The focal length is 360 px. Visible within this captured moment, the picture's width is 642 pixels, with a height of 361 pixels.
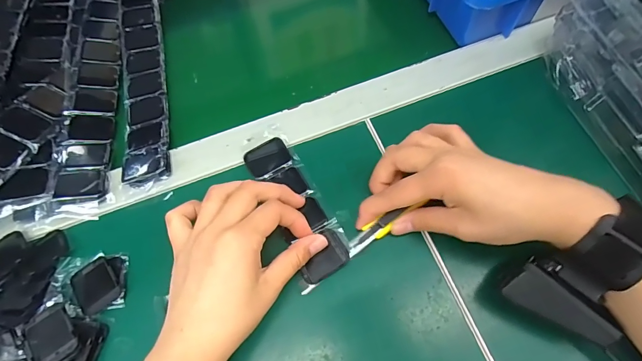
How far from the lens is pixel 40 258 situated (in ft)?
0.998

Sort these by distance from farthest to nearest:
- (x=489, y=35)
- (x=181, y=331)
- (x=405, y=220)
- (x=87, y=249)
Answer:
1. (x=489, y=35)
2. (x=87, y=249)
3. (x=405, y=220)
4. (x=181, y=331)

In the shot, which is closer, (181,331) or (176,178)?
(181,331)

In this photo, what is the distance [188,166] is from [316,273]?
15.8 centimetres

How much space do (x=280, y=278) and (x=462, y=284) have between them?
138 mm

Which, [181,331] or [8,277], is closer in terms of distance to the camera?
[181,331]

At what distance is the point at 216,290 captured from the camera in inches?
9.01

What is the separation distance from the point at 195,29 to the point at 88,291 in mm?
1798

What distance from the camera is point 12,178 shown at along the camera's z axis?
1.052 ft

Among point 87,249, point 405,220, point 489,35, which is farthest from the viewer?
point 489,35

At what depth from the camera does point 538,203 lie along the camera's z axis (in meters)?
0.221

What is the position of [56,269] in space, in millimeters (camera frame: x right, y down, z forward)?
(-218, 73, 297)

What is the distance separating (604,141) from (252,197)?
0.965ft

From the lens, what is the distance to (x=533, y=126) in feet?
1.207

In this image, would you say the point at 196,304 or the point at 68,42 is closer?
the point at 196,304

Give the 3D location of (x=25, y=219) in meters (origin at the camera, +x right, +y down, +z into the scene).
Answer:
(-0.263, 0.034, 0.321)

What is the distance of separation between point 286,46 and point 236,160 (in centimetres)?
165.3

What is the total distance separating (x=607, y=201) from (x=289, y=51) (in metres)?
1.804

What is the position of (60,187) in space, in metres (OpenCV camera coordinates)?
(-0.228, 0.006, 0.316)

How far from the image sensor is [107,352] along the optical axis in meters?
0.277

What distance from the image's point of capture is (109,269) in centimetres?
29.4

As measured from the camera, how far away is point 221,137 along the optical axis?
1.135ft

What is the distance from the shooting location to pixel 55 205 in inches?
12.22
